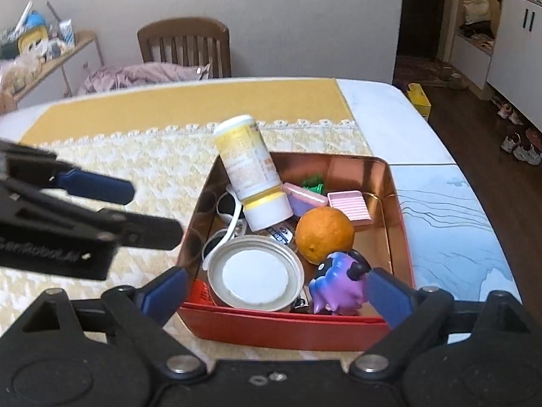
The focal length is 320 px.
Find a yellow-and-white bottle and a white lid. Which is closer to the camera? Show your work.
Yellow-and-white bottle: pixel (248, 170), depth ≈ 29.1 cm
White lid: pixel (255, 275), depth ≈ 24.7 cm
Comparison: 24.7 < 29.1
Answer: white lid
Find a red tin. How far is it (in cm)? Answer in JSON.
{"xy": [285, 327], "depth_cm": 21.2}
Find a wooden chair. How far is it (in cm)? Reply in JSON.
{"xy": [186, 45], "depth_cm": 112.5}
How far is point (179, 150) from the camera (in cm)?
44.9
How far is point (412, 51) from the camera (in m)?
2.658
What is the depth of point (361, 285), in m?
0.224
